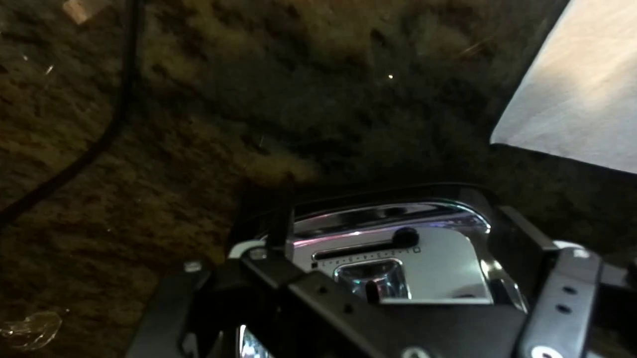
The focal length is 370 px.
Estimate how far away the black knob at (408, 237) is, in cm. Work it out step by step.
Actual span ~ 1.3 cm
Edges: (392, 237), (418, 237)
Span in pixels = 418 - 392 = 26 px
Distance from the camera = focal length * actual span / span in pixels = 370 * 1.3 / 26 = 18.5 cm
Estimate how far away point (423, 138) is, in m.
0.216
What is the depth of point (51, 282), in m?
0.284
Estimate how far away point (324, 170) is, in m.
0.228
